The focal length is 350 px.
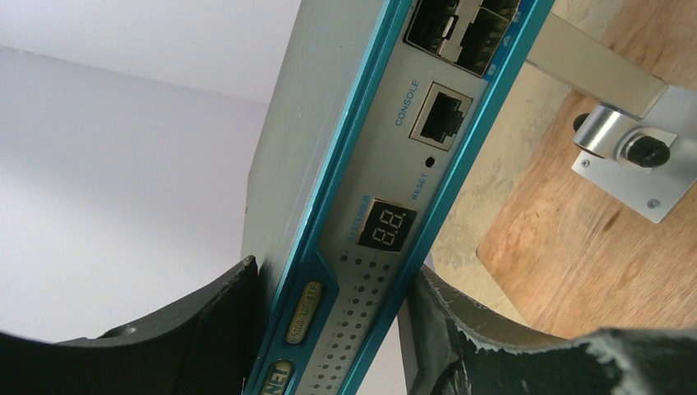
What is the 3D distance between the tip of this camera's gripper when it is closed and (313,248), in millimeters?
49

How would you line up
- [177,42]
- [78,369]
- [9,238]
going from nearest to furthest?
[78,369], [9,238], [177,42]

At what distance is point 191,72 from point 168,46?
5.5 cm

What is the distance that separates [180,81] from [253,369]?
2.169 ft

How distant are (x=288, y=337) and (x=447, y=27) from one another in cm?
10.0

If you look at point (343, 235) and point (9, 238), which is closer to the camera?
point (343, 235)

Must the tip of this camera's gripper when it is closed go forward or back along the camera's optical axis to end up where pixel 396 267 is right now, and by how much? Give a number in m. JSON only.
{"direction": "back", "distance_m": 0.034}

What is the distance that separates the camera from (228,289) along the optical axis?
10.2 centimetres

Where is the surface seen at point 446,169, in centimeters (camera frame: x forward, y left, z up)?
(10.3, -2.7, 0.9)

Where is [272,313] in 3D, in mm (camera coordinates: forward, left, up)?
(107, 25, -34)

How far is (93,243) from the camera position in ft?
1.494

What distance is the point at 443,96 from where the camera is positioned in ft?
0.308

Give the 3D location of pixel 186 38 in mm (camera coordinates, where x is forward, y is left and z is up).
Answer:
(577, 277, 267)

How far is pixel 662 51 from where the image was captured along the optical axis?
30.3 cm

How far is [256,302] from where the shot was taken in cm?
12.4

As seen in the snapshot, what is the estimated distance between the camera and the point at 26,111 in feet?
1.709

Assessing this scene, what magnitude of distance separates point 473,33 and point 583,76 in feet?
0.665

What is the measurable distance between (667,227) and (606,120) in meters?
0.104

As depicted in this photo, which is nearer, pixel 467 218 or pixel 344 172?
pixel 344 172

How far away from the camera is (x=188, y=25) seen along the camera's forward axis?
0.560 m

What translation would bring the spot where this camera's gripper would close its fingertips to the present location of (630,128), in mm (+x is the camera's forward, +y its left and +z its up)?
(121, -221, 80)

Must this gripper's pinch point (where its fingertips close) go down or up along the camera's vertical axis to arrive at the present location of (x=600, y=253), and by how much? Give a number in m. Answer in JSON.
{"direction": "down", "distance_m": 0.027}

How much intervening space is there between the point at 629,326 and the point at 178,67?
722 millimetres

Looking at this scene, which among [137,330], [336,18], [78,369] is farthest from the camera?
[336,18]

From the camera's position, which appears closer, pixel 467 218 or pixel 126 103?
pixel 467 218

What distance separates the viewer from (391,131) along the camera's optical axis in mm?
94

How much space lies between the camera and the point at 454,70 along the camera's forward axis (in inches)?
3.61
